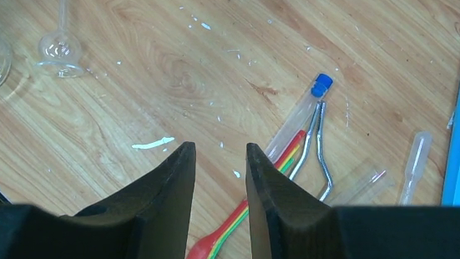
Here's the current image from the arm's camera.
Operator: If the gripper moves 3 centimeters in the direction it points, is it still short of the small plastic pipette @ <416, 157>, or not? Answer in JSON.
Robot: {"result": true}
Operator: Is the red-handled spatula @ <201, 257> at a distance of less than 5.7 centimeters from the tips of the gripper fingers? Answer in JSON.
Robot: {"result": false}
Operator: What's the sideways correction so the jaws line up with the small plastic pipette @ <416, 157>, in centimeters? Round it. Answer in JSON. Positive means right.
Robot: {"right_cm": 15}
